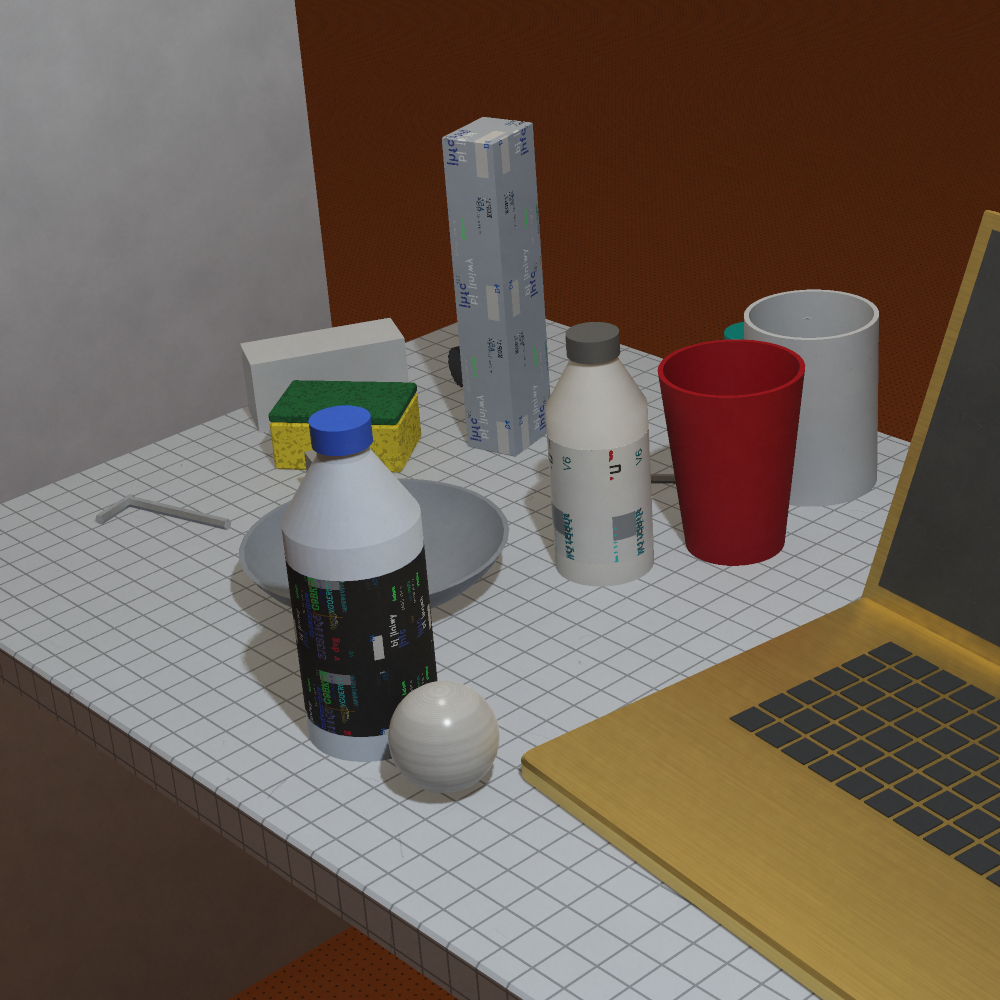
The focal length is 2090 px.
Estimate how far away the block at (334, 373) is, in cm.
141.9
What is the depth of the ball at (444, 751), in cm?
99.8
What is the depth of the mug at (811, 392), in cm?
130.6
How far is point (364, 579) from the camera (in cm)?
100.8
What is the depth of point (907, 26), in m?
4.95
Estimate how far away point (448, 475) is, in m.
1.34
